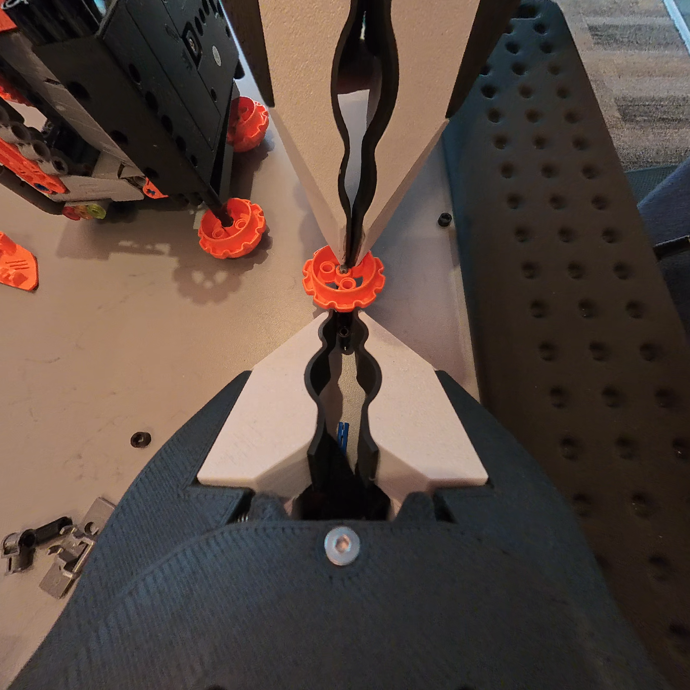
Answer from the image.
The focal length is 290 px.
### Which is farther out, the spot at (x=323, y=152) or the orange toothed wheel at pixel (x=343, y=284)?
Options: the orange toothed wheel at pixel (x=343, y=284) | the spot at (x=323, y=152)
the orange toothed wheel at pixel (x=343, y=284)

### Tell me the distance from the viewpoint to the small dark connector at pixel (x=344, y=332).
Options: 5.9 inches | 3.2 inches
5.9 inches

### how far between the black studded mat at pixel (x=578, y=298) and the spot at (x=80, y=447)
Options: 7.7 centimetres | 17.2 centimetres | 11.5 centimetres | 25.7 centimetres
25.7 centimetres

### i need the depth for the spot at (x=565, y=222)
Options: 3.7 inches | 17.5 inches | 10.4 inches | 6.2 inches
6.2 inches

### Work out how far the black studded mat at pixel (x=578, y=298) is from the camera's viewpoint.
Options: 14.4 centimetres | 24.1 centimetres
14.4 centimetres

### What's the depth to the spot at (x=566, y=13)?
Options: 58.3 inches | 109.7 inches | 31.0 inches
58.3 inches

